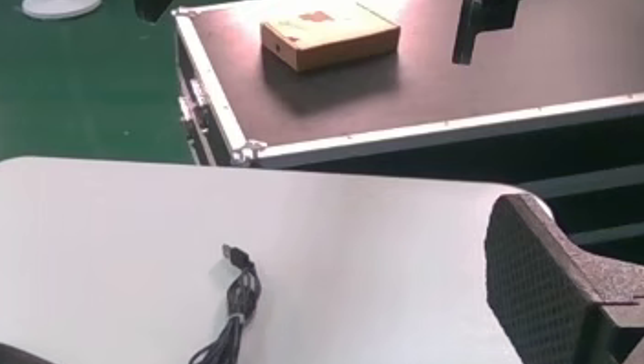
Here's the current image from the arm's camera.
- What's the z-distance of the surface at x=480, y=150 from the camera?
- 1.49 m.
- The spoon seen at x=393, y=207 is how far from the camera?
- No spoon in this image.
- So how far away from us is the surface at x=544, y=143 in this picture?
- 1.54 m.
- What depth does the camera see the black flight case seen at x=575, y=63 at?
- 1.70 m.
